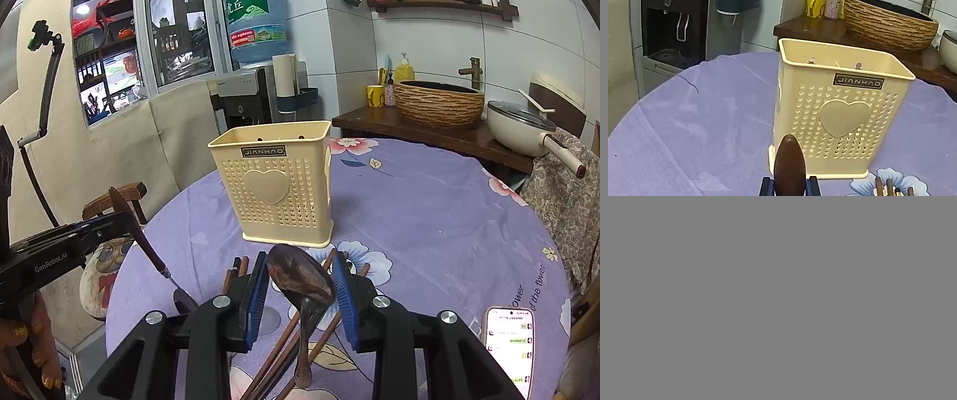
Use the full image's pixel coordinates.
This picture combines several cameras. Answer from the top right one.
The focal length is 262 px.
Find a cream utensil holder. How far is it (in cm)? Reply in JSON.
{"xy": [839, 112], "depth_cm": 26.5}
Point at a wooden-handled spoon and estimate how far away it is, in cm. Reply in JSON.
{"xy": [789, 171], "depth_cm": 12.0}
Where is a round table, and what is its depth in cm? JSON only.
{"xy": [689, 129], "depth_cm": 36.3}
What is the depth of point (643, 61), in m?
0.931
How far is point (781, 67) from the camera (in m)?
0.252
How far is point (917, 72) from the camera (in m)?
0.783
